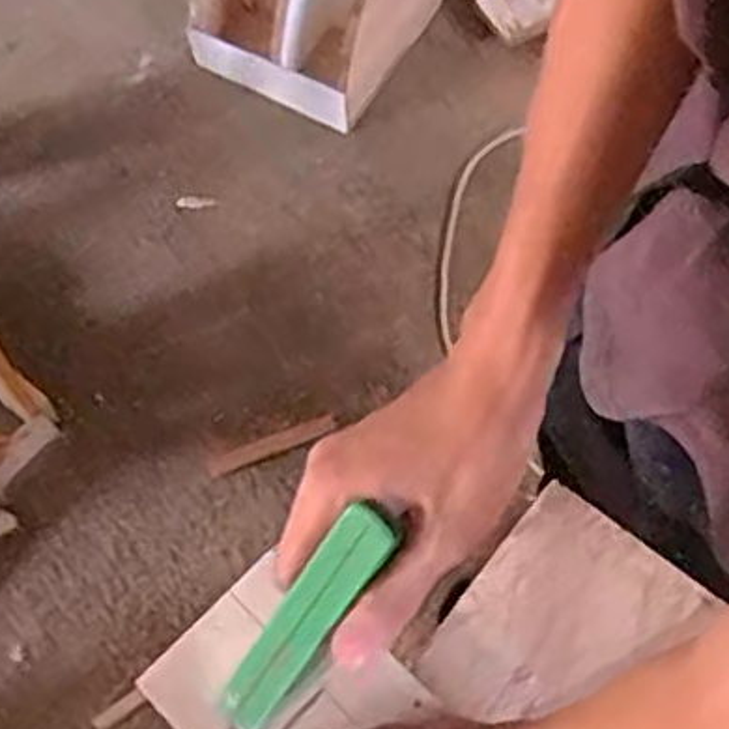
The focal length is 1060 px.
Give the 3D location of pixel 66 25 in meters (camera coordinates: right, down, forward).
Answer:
(-0.462, -0.526, 1.637)

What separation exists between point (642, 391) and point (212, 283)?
998mm

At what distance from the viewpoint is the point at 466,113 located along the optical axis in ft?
5.27

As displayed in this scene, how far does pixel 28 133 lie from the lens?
1543 mm

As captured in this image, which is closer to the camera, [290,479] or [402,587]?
[402,587]

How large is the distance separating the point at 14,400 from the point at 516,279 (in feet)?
3.53

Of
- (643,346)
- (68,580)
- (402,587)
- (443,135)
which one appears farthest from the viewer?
(443,135)

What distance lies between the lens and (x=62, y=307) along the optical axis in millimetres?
1431

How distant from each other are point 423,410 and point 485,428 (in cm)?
2.5

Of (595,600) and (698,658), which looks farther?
(595,600)

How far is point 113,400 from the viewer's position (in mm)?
1399

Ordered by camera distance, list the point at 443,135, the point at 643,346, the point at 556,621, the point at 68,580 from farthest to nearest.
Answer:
the point at 443,135 → the point at 68,580 → the point at 556,621 → the point at 643,346

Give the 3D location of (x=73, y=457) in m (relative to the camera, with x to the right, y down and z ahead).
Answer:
(-0.370, 0.117, 1.364)

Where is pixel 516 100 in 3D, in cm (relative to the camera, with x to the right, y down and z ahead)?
(23.7, -41.2, 163.7)

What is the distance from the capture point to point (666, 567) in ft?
2.06

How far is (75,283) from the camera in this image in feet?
4.74

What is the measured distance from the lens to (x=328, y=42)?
1718 millimetres

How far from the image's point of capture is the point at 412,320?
1.48m

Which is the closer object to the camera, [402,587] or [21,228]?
[402,587]

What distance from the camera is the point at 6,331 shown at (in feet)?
4.58

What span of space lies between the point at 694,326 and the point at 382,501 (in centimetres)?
21.3

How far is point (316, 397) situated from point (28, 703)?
0.51 meters

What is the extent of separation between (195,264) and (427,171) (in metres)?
0.37
